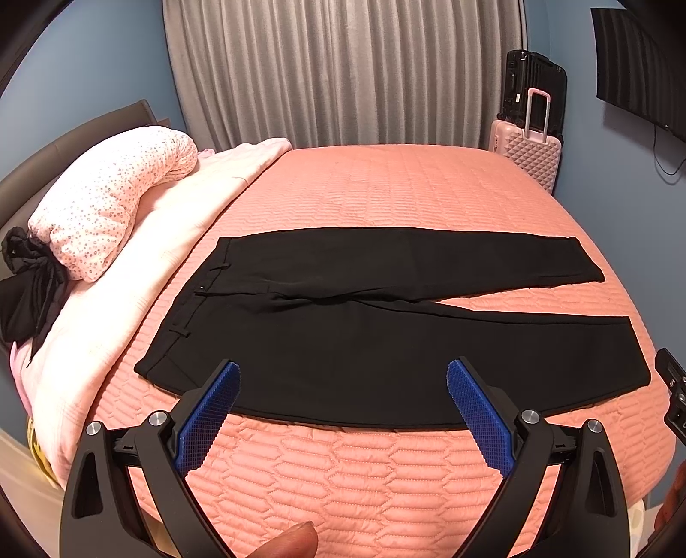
How much distance separates the camera from the folded pale blanket at (x=171, y=222)? About 62.4 cm.
Could you tell me how far apart the folded pale blanket at (x=171, y=222) and the pink quilted bed at (x=386, y=193) really are? About 62.5 cm.
the depth at the pink quilted bed at (x=386, y=193)? About 71.8 cm.
What depth does the camera see the spot at pixel (x=275, y=86) at? About 127.6 cm.
Between the spot at pixel (x=323, y=127) and the spot at pixel (x=448, y=249), which is nearer the lens? The spot at pixel (x=448, y=249).
distance from camera to the spot at pixel (x=346, y=147)? About 114.2 cm.
distance camera the spot at pixel (x=496, y=223) About 58.3 cm.
